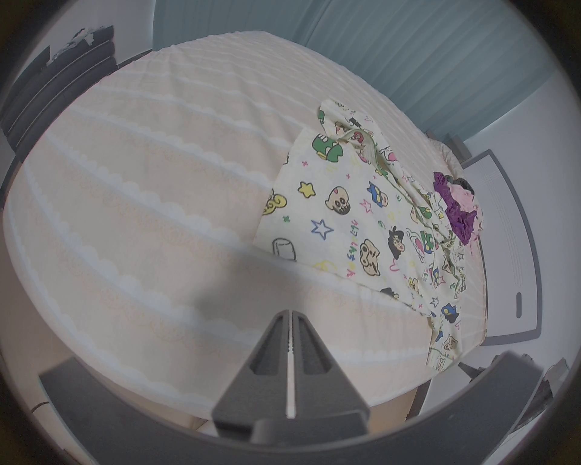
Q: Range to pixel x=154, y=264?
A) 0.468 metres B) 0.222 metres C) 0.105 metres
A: C)
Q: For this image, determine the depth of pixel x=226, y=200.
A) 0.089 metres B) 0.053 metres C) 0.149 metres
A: C)
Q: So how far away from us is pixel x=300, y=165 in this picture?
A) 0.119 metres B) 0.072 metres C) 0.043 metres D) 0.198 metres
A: D)
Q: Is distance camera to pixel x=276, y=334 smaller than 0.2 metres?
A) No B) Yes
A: B)
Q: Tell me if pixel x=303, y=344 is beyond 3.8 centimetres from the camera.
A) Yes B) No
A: A)
